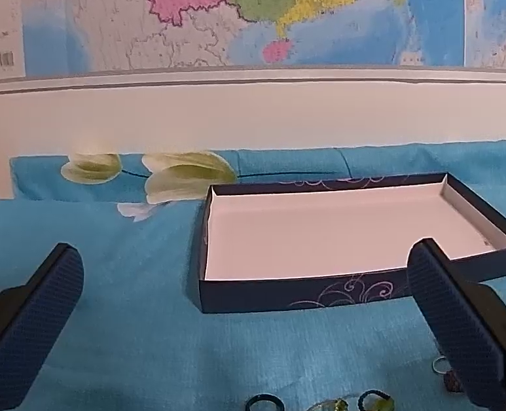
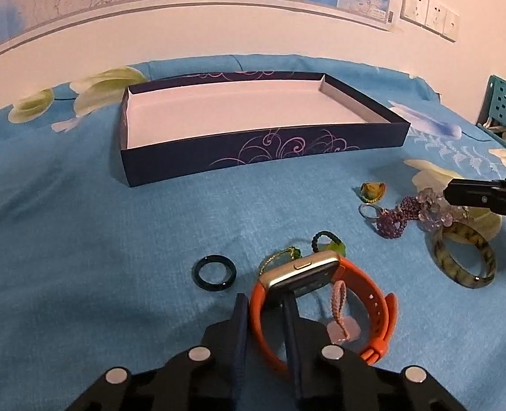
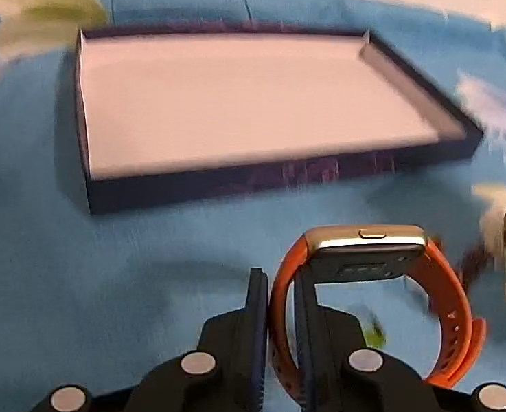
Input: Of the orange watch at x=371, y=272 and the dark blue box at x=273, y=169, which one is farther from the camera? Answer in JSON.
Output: {"estimate": "dark blue box"}
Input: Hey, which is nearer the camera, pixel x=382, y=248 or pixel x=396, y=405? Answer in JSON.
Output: {"estimate": "pixel x=396, y=405"}
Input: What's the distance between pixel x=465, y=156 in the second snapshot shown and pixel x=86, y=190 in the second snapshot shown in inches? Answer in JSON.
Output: {"estimate_in": 17.8}
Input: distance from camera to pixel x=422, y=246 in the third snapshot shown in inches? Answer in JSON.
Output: {"estimate_in": 5.1}
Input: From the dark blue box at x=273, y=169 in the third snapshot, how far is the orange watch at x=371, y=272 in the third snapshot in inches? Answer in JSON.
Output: {"estimate_in": 4.5}
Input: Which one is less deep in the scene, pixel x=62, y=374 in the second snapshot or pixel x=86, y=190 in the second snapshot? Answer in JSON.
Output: {"estimate": "pixel x=62, y=374 in the second snapshot"}
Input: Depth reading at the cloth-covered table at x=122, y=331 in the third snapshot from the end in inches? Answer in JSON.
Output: {"estimate_in": 11.0}
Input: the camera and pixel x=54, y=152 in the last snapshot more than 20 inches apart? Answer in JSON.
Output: {"estimate": false}
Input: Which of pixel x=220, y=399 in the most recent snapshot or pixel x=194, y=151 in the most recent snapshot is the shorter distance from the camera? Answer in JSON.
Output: {"estimate": "pixel x=220, y=399 in the most recent snapshot"}
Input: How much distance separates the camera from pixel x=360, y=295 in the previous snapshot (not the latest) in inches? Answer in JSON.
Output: {"estimate_in": 5.0}
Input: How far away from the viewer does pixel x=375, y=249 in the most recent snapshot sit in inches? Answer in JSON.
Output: {"estimate_in": 5.0}
